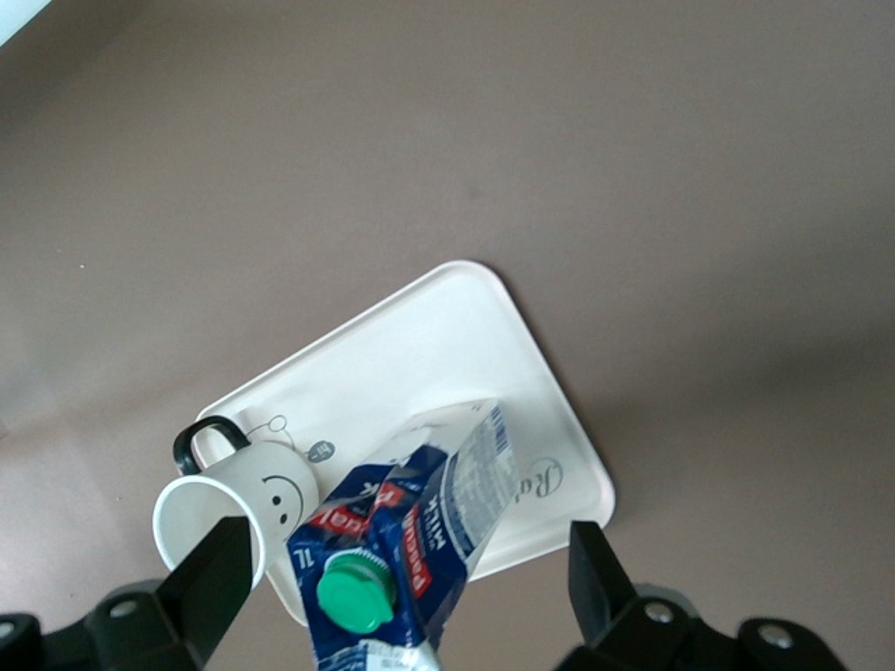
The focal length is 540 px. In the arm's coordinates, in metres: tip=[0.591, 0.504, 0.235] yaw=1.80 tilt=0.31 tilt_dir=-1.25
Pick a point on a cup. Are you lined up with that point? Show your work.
Cup: pixel (266, 482)
Going straight down, the gripper lands at: (531, 376)
Gap right in the picture ≈ -0.184 m
Gap up in the picture ≈ -0.077 m
Picture right, in the arm's axes = (cos(yaw), sin(yaw)) = (cos(1.80), sin(1.80)) = (-0.227, 0.974)
Picture up, in the arm's axes = (-sin(yaw), cos(yaw)) = (-0.974, -0.227)
Move = gap right * picture right + gap up * picture up = -0.184 * (-0.227, 0.974) + (-0.077) * (-0.974, -0.227) = (0.117, -0.162) m
Goal = tip + move = (0.591, 0.504) + (0.117, -0.162) = (0.708, 0.342) m
Distance to move = sqrt(0.117^2 + (-0.162)^2) = 0.200 m
Lined up (within 0.02 m)? 0.200 >= 0.02, so no
